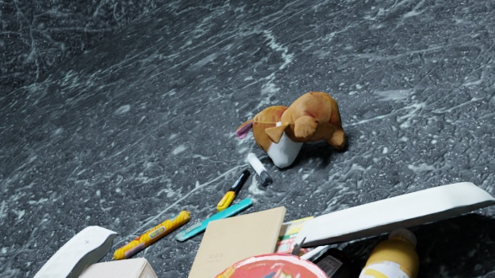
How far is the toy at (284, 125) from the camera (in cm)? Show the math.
Edge pixels: (236, 136), (337, 103)
Actual size ≈ 18.9 cm
Size in the image = √((337 − 236)² + (136 − 103)²) = 106 px
Focal length ≈ 770 px
Depth = focal length × actual size ÷ size in the image = 770 × 18.9 ÷ 106 = 137.3 cm
